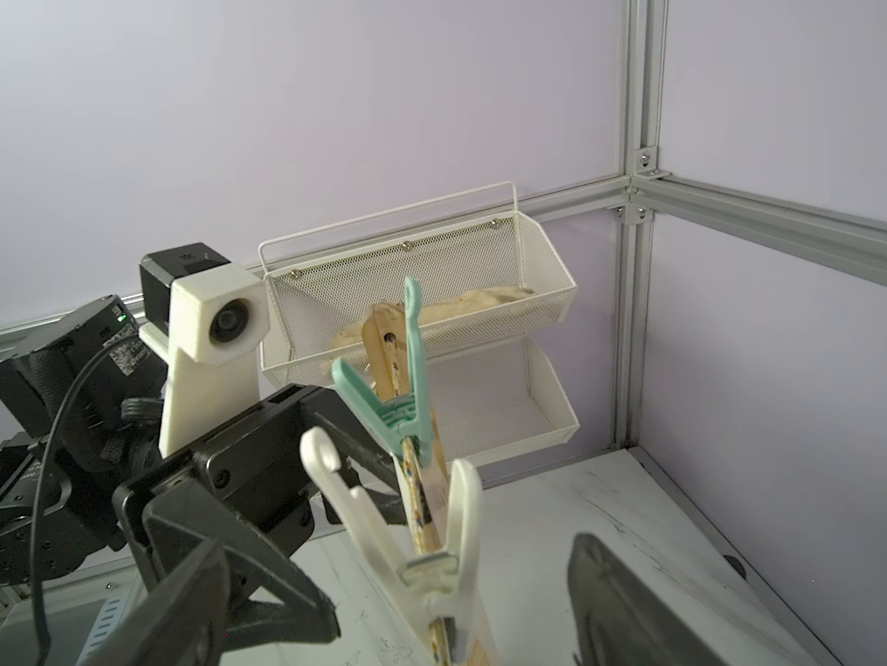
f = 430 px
Please give the horizontal and the vertical move that line up the jaws with the white clothespin at (x=448, y=570). 0.6 inches to the right / 0.8 inches down
Along the approach direction, how far is the teal clothespin at (x=401, y=418) past the fingertips? 2.4 inches
How far away along the pointing direction is the white clothespin at (x=448, y=570) from the gripper fingertips? 0.4 inches
How far sideways must you move the gripper to be aligned with the teal clothespin at (x=401, y=418)? 0.1 inches to the right
